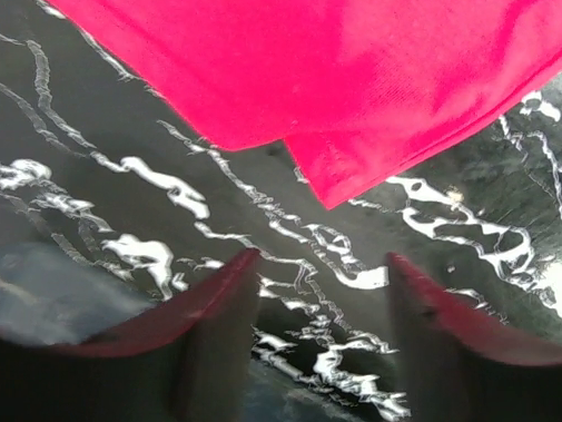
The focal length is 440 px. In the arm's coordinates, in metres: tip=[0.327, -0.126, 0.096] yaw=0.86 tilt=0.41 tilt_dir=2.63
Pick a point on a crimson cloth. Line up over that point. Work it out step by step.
Crimson cloth: pixel (368, 50)
Going straight down, the gripper lands at: (337, 175)
Offset right in the image ≈ 0.013 m
Offset up in the image ≈ 0.060 m
Image right, in the arm's axes = (cos(yaw), sin(yaw)) = (cos(0.86), sin(0.86)) = (0.652, 0.758)
Image up, in the arm's axes = (-sin(yaw), cos(yaw)) = (-0.758, 0.652)
Move = offset right × image right + offset up × image up = 0.013 × (0.652, 0.758) + 0.060 × (-0.758, 0.652) = (-0.037, 0.049) m
Target = tip + move = (0.327, -0.126) + (-0.037, 0.049) = (0.290, -0.077) m
Distance to move = √((-0.037)² + 0.049²) = 0.061 m
Already lined up (within 0.02 m)? 0.061 ≥ 0.02, so no
